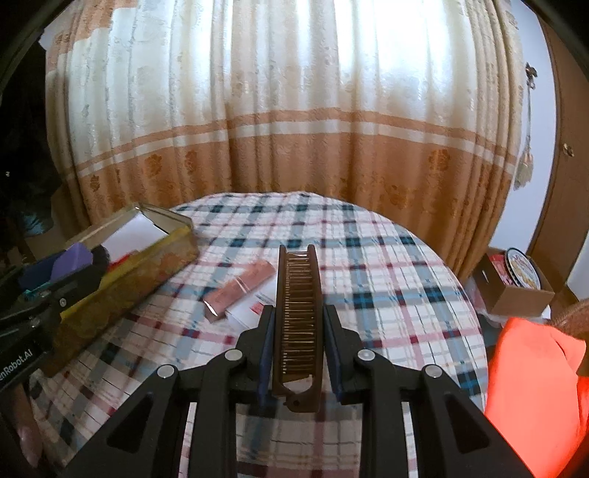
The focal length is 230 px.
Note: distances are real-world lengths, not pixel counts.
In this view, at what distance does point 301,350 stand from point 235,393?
4.2cm

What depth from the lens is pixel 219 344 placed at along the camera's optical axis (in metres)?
0.180

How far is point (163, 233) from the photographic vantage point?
1.061 feet

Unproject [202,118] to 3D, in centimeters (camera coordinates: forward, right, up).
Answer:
(57.4, -29.9, 42.7)

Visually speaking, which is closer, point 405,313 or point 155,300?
point 405,313

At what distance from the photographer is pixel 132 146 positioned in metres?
0.558

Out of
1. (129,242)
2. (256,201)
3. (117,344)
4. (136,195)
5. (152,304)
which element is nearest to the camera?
(117,344)

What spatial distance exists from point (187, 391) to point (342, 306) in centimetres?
17.4

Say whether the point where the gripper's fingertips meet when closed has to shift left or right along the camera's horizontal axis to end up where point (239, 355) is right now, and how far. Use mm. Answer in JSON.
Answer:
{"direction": "left", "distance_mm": 22}

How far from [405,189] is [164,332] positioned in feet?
2.305

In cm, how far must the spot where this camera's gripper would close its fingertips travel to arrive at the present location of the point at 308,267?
2.9

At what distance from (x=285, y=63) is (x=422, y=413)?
65.1 cm

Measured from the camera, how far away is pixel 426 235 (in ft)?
2.339

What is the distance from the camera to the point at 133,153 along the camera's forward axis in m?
0.575

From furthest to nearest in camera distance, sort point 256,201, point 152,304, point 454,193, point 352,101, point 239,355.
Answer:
point 454,193 → point 352,101 → point 256,201 → point 152,304 → point 239,355

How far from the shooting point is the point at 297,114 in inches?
19.71

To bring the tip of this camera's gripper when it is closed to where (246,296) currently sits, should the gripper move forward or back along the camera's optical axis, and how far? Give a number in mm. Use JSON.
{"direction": "forward", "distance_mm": 60}

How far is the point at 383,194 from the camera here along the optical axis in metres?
0.656

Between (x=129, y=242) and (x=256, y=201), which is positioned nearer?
(x=129, y=242)

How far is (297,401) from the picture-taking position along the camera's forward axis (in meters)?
0.085

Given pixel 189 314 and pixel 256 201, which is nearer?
pixel 189 314

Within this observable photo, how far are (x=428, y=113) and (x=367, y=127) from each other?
0.212 metres

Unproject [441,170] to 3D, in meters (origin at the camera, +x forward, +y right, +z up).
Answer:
(0.586, 0.467, 0.269)

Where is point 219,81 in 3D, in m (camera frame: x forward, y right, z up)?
(0.456, -0.212, 0.469)

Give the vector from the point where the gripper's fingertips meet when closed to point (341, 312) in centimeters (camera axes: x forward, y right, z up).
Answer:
(7.9, 4.2, -2.0)

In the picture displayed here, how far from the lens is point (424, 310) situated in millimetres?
193

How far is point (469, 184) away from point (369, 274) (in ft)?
1.832
